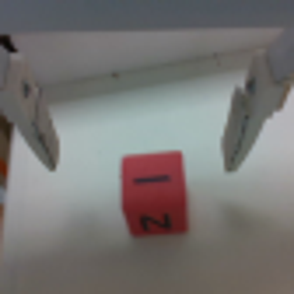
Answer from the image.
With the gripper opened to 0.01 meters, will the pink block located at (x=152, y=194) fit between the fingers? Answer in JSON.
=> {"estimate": false}
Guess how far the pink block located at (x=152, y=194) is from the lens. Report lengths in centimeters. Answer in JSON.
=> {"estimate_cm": 18.8}
